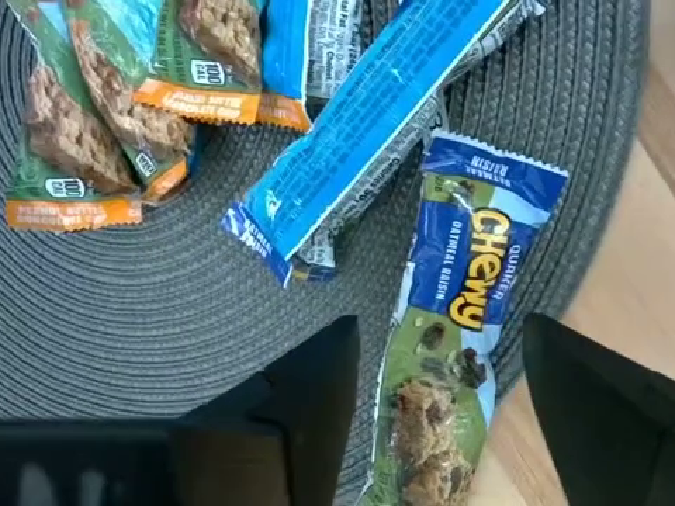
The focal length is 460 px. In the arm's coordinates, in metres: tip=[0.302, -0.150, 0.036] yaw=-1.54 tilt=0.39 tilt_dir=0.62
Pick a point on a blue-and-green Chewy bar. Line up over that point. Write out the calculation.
Blue-and-green Chewy bar: at (452, 338)
Going straight down, the gripper lands at: (456, 322)
Error right in the image ≈ -0.001 m
Error up in the image ≈ -0.005 m
Image right, in the arm's axes = (cos(yaw), sin(yaw)) = (cos(-1.54), sin(-1.54)) = (0.031, -1.000)
Image up, in the arm's axes = (-sin(yaw), cos(yaw)) = (1.000, 0.031)
Move = error right × image right + error up × image up = -0.001 × (0.031, -1.000) + (-0.005) × (1.000, 0.031) = (-0.005, 0.001) m
Goal = tip + move = (0.302, -0.150) + (-0.005, 0.001) = (0.297, -0.149) m
Distance to move = √((-0.005)² + 0.001²) = 0.005 m
Lined up before the move (within 0.02 m)? 0.005 < 0.02, so yes
